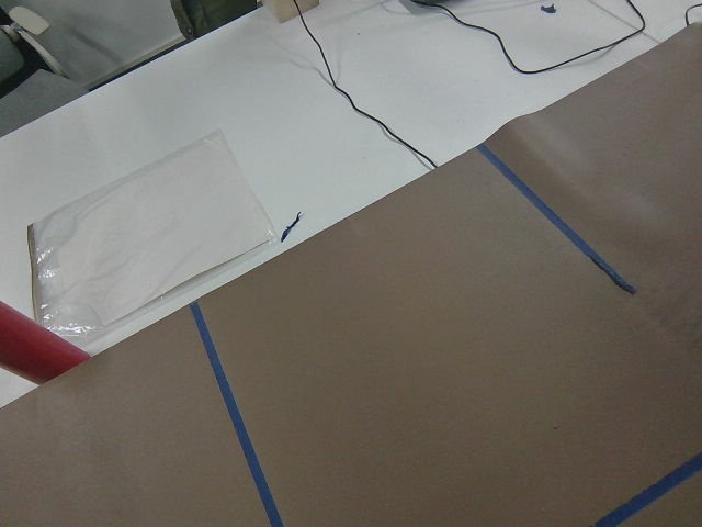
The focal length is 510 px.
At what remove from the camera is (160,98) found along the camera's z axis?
994 millimetres

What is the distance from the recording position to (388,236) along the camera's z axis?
0.59 meters

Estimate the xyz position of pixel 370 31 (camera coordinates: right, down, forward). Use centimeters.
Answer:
(3.6, -45.0, 97.6)

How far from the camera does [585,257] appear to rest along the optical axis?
1.749 ft

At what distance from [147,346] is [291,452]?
0.22m

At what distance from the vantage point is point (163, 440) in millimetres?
520

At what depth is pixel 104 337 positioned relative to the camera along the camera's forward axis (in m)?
0.73

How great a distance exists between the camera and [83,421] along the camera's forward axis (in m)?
0.55

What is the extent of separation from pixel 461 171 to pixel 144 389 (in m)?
0.44

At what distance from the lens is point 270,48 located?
1.01 meters

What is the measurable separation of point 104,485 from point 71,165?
0.65m

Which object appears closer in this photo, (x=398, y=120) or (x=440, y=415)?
(x=440, y=415)

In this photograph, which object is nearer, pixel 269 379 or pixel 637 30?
pixel 269 379

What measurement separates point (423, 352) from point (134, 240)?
0.53 meters

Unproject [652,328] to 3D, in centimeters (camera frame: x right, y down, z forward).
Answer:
(28.5, 5.9, 48.2)

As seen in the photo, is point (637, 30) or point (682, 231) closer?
point (682, 231)

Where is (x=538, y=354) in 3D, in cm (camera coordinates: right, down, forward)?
(17.9, 8.4, 49.1)

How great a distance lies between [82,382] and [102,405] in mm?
42

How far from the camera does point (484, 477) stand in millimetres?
445

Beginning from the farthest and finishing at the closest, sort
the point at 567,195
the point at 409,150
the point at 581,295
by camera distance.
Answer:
the point at 409,150, the point at 567,195, the point at 581,295

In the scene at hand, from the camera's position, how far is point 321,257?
0.60 m

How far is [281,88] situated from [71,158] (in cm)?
41.3

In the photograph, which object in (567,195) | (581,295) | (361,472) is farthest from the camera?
(567,195)
